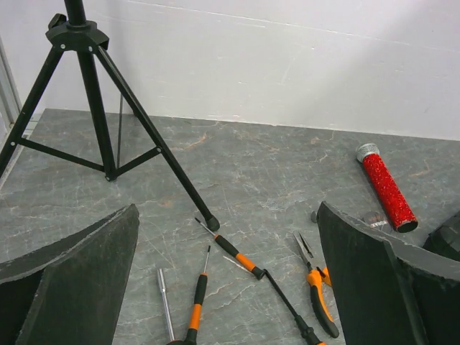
If a tool must reach the pliers at (317, 287) from the side facing the screwdrivers at (196, 305), is that right or left, from the camera's view? -> left
The pliers at (317, 287) would fall on which page of a book spread, right or left, if the image is printed mirrored? -> left
